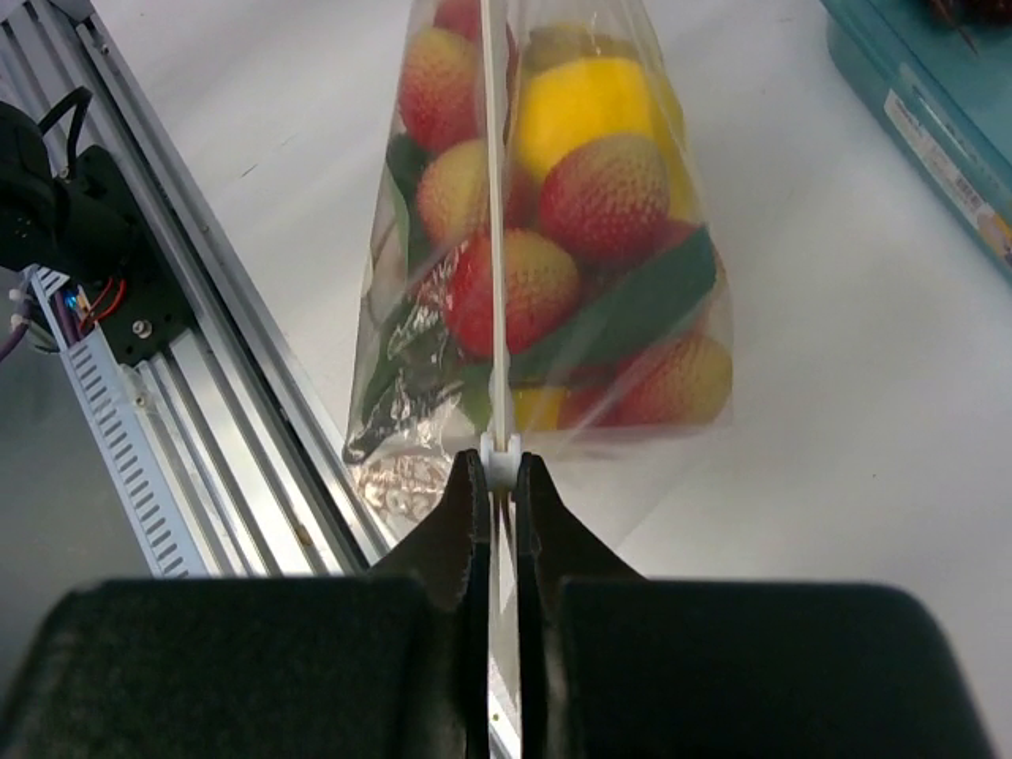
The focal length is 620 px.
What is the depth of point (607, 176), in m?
0.18
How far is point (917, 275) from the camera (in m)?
0.34
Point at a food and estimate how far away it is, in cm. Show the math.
Pixel: (589, 193)
Endpoints: (603, 138), (603, 263)
Apparent size = 263 - 138 = 125 px
True size ≈ 3.8 cm
Depth = focal length · true size / apparent size = 620 · 3.8 / 125 = 18.8 cm
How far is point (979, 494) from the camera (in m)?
0.31
